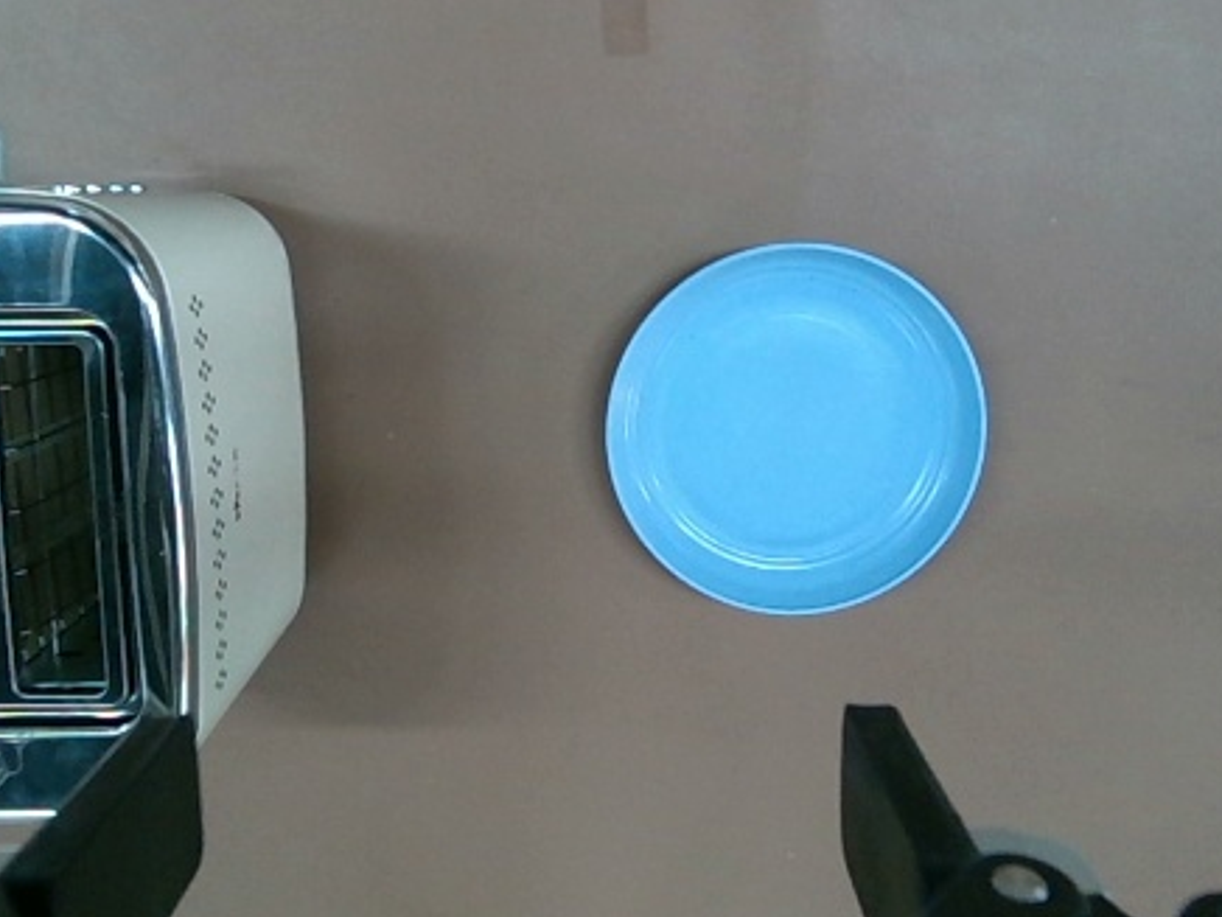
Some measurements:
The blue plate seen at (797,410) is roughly 196 mm across.
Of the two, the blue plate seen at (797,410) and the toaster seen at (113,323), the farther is the blue plate.
